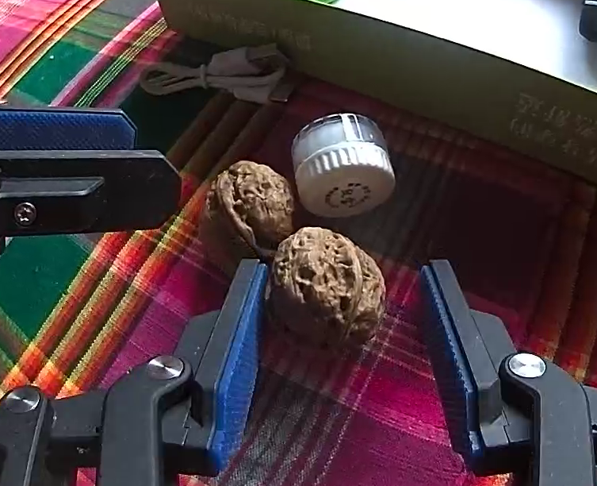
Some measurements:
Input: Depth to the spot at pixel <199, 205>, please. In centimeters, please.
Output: 15.5 centimeters.
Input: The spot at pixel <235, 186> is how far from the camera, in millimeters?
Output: 127 millimeters.
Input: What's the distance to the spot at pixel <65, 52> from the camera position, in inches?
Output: 8.3 inches.
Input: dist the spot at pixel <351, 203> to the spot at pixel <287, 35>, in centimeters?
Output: 6.7 centimeters.
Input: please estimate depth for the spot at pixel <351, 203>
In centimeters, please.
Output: 13.7 centimeters.
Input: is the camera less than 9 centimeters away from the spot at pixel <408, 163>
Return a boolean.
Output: False
